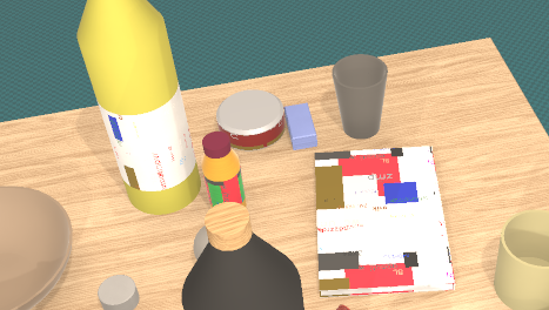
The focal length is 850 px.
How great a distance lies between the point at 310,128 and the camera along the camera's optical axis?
1051mm

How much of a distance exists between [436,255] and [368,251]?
0.074 metres

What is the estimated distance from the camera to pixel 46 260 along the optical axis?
3.135 ft

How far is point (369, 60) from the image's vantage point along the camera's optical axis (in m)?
1.036

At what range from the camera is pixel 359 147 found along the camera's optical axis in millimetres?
1050

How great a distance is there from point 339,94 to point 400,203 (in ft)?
0.512

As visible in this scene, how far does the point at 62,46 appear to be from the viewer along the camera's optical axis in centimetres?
239.6

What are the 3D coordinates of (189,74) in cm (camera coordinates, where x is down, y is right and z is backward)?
(-21.1, -22.1, -225.5)

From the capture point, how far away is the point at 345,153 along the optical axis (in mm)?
1027

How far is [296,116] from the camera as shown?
1069 mm

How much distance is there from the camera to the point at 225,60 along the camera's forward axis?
2286mm

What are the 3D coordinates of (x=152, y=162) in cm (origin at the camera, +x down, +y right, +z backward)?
(0.9, -13.4, -94.1)

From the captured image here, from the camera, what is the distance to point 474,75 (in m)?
1.129

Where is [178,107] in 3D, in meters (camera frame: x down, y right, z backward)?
(-0.051, -0.103, -0.924)
